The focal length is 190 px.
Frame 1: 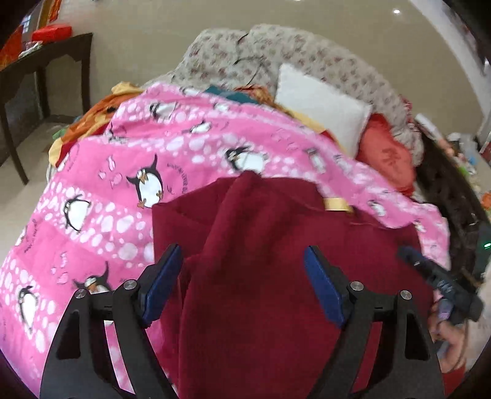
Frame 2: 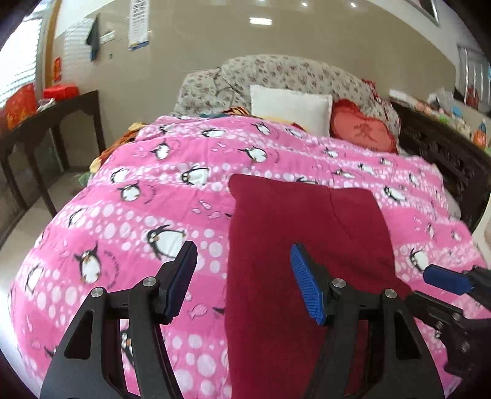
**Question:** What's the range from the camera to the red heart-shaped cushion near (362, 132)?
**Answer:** 74.6 centimetres

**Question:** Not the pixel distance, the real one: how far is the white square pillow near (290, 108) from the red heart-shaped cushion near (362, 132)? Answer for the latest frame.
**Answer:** 38.0 centimetres

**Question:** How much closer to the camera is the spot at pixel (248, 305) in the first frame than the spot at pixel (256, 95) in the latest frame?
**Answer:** 68.9 centimetres

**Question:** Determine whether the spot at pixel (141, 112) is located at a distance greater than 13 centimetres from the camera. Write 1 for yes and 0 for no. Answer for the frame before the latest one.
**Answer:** 1

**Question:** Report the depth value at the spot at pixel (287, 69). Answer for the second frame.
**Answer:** 78.7 centimetres

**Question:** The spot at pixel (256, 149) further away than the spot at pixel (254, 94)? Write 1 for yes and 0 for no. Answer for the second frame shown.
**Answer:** 0

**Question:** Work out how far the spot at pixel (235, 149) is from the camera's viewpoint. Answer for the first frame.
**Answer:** 22.8 centimetres

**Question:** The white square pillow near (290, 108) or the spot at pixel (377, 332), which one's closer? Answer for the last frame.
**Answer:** The spot at pixel (377, 332)

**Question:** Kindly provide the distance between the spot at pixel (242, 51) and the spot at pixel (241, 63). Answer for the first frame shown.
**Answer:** 5.8 centimetres

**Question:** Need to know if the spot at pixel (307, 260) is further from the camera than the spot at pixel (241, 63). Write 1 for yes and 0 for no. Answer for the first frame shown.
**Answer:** 0

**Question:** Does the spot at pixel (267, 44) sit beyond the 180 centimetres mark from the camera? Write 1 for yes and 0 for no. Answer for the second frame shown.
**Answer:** 0

